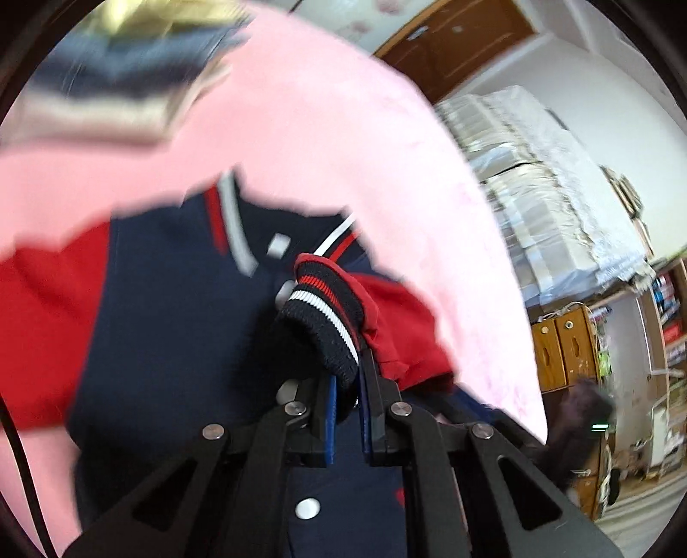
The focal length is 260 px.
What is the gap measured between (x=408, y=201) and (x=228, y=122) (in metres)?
0.289

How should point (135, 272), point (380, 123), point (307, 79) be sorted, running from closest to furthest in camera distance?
point (135, 272) < point (307, 79) < point (380, 123)

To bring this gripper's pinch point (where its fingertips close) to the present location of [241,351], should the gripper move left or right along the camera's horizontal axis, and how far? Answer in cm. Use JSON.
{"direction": "left", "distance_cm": 6.5}

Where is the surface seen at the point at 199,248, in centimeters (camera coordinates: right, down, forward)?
(-9.8, -2.9, 16.2)

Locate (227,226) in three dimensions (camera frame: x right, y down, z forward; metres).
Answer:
(-0.087, -0.049, 0.184)

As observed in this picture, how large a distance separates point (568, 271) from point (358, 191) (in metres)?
1.122

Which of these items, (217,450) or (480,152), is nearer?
(217,450)

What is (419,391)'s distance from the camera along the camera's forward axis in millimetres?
192

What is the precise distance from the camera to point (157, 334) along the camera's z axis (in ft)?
0.438

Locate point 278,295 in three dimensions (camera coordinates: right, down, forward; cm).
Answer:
(-4.7, 0.3, 18.9)

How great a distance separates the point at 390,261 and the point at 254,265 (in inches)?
6.65

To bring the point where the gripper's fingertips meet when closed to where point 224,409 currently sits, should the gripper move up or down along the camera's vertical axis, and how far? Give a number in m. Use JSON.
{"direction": "down", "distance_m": 0.037}

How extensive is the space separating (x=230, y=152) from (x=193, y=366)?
208mm

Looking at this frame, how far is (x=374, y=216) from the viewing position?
32.4 cm

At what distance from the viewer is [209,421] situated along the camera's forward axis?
130 mm

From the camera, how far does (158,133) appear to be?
16.4 cm

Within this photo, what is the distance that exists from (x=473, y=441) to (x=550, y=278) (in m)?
1.248

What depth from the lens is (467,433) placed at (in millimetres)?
67

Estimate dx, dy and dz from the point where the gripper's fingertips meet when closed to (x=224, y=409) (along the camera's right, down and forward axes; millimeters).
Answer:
(-71, 37, 8)

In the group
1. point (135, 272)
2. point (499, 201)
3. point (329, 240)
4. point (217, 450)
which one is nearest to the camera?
point (217, 450)

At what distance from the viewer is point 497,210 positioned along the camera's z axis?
1.112m

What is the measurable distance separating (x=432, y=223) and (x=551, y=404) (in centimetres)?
120.5

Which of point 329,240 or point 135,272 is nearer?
point 135,272

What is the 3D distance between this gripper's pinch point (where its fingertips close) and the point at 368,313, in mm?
32

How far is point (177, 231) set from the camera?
152 mm

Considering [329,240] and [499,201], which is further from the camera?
[499,201]

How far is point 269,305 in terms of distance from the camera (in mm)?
183
